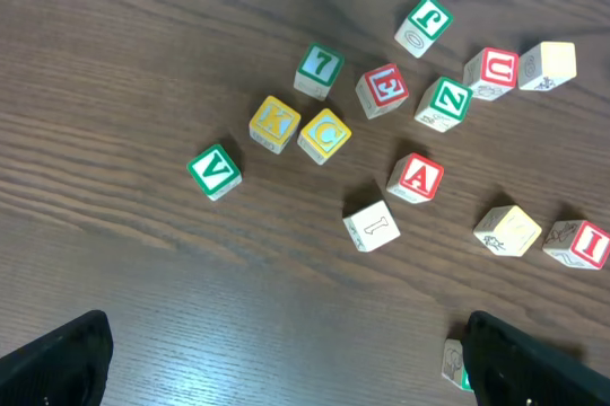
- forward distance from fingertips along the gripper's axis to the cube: 194 mm
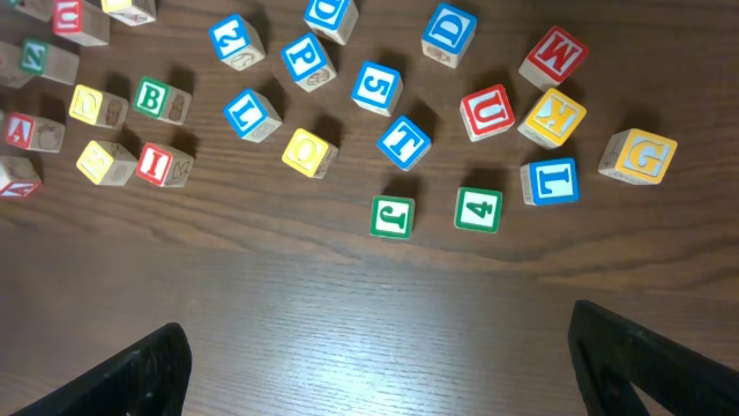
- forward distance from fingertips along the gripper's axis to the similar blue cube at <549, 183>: 175 mm
